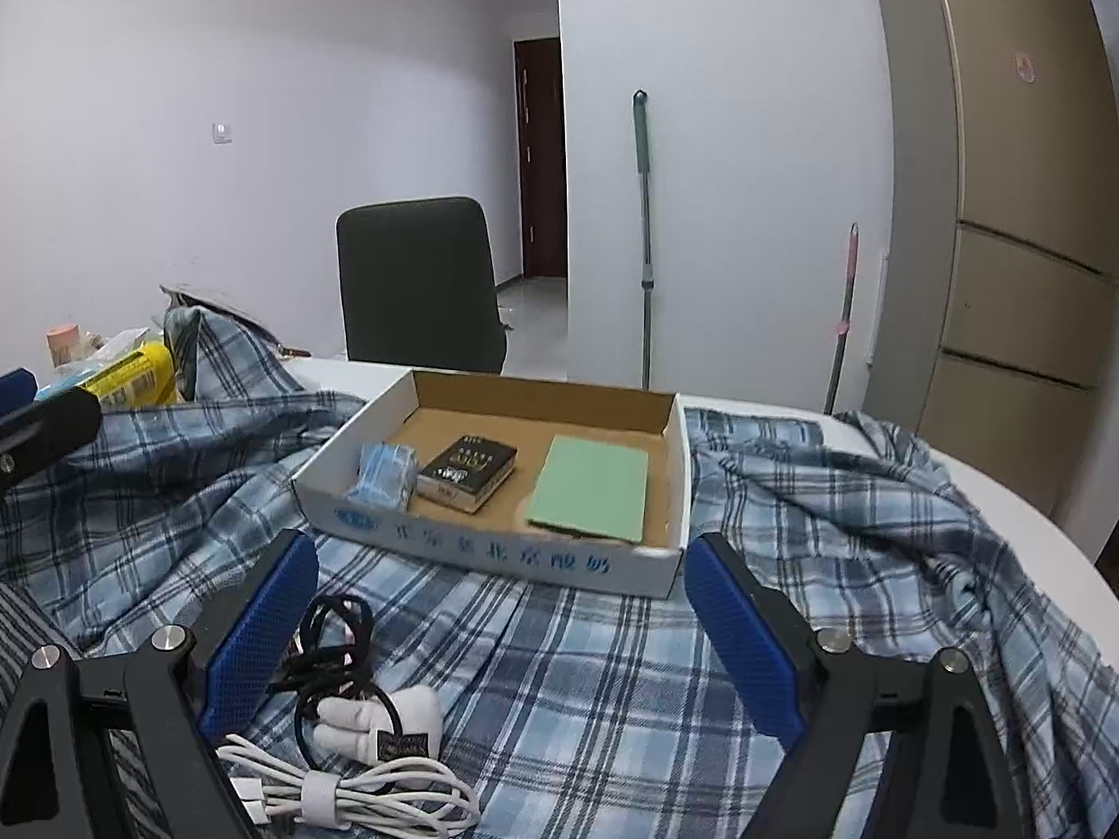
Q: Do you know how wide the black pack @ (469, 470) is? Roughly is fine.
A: about 5 centimeters
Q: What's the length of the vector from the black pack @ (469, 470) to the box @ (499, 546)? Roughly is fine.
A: about 9 centimeters
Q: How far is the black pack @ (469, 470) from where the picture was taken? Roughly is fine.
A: about 34 centimeters
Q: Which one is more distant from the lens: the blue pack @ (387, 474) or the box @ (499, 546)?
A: the blue pack
